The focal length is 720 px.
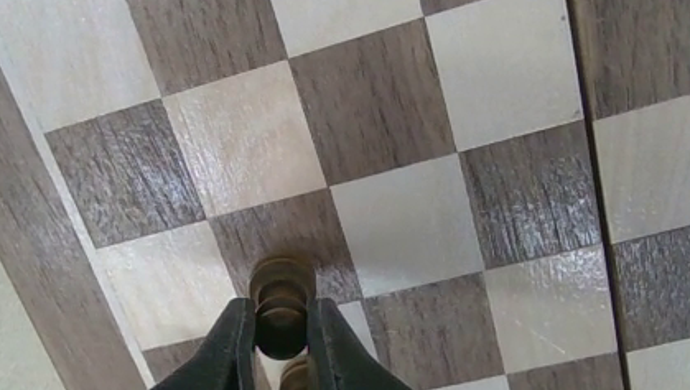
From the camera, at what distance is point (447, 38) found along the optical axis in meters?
0.154

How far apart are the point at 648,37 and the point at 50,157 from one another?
134 mm

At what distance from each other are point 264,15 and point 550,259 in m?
0.087

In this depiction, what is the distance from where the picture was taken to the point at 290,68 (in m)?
0.156

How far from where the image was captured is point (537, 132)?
162 millimetres

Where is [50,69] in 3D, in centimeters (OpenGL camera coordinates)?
(-6.6, 2.8, -15.6)

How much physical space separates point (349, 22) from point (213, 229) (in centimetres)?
5.7

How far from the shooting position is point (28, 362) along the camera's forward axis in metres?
0.212

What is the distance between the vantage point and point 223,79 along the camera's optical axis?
157 mm

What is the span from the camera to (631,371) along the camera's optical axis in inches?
7.22

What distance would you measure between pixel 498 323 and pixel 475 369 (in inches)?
0.57

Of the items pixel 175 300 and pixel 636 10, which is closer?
pixel 636 10

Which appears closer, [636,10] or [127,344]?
[636,10]

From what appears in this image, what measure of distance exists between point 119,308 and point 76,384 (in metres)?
0.028

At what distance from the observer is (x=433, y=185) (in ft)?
0.544

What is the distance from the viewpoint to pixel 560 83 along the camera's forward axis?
0.518 feet

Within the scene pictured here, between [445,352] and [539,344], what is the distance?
23 mm

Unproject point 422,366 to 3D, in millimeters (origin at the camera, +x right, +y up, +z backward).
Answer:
(19, -44, -183)

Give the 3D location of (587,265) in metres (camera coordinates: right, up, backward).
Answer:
(0.057, -0.017, -0.173)

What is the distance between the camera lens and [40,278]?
0.573ft
